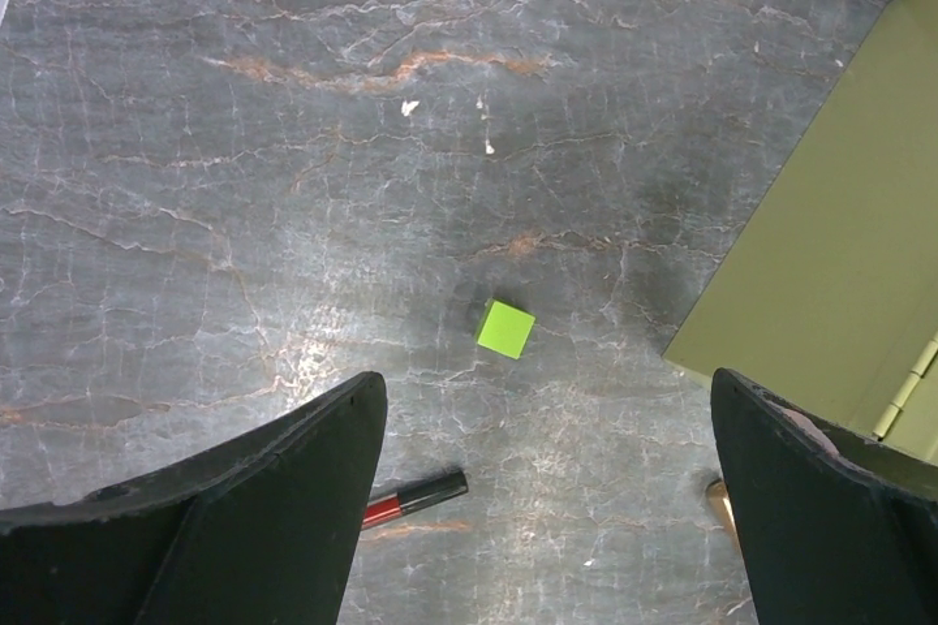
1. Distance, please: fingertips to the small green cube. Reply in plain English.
Close to 154 mm.
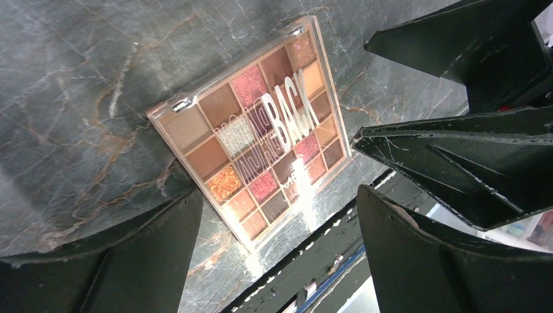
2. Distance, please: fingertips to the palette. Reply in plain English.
Close to 38 mm.
